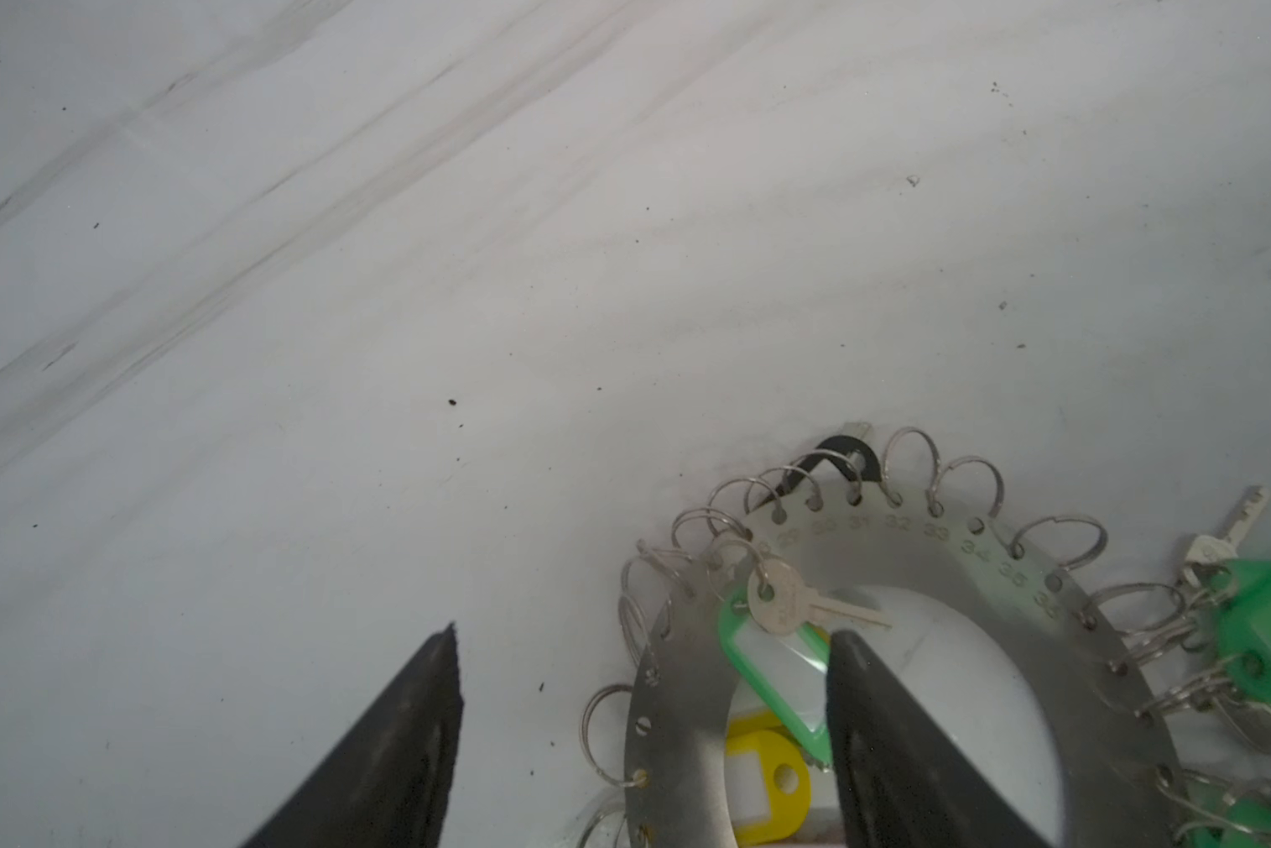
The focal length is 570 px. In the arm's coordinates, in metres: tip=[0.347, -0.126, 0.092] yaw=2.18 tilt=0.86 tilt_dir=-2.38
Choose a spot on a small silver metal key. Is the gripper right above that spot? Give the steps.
Small silver metal key: at (797, 605)
Spot straight below the gripper: (684, 635)
Offset right in the picture ≈ 0.034 m
Offset up in the picture ≈ 0.008 m
Picture right, in the arm's axes = (cos(yaw), sin(yaw)) = (cos(2.18), sin(2.18)) = (-0.572, 0.820)
Picture up, in the arm's axes = (-sin(yaw), cos(yaw)) = (-0.820, -0.572)
Move = offset right × picture right + offset up × picture up = 0.034 × (-0.572, 0.820) + 0.008 × (-0.820, -0.572) = (-0.026, 0.023) m
Target = tip + move = (0.347, -0.126) + (-0.026, 0.023) = (0.321, -0.103) m
Length of the move = √((-0.026)² + 0.023²) = 0.035 m
Lined up (within 0.02 m)? 0.035 ≥ 0.02, so no
